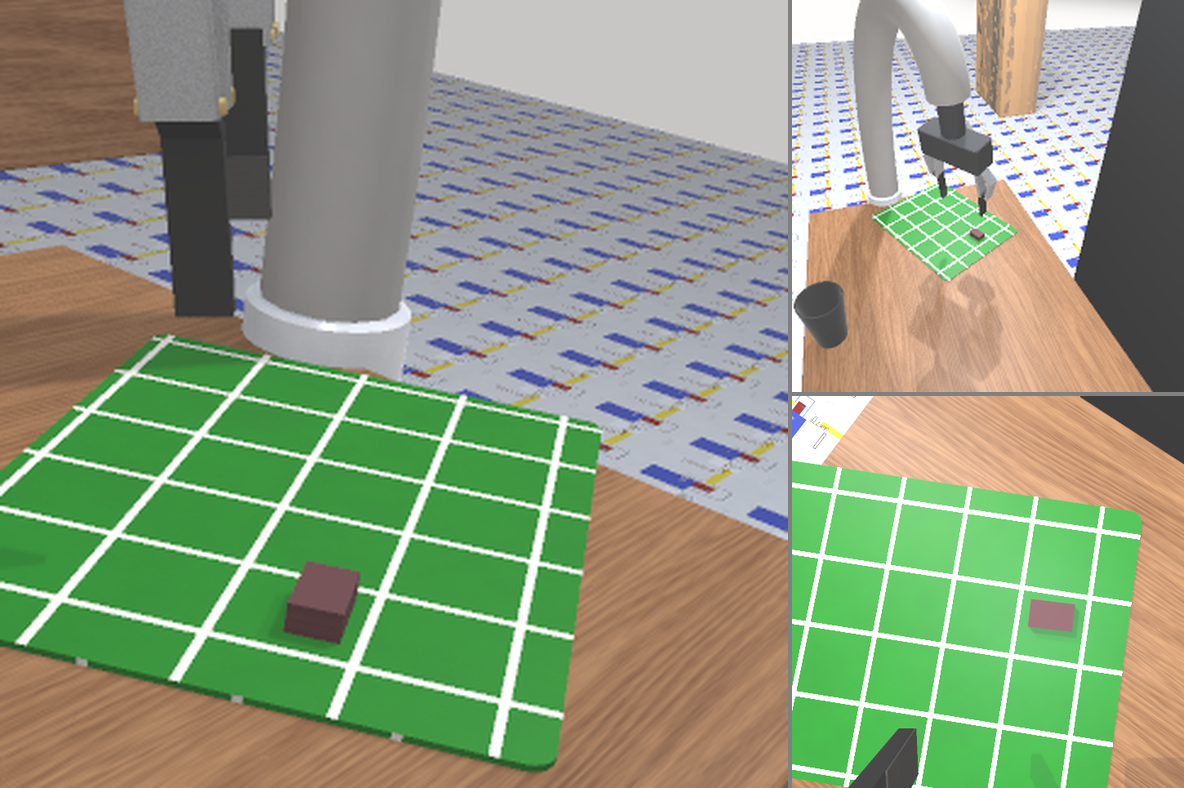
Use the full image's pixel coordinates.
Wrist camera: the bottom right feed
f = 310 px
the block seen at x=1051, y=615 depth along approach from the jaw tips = 12 centimetres.
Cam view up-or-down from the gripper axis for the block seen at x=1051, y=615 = Up.
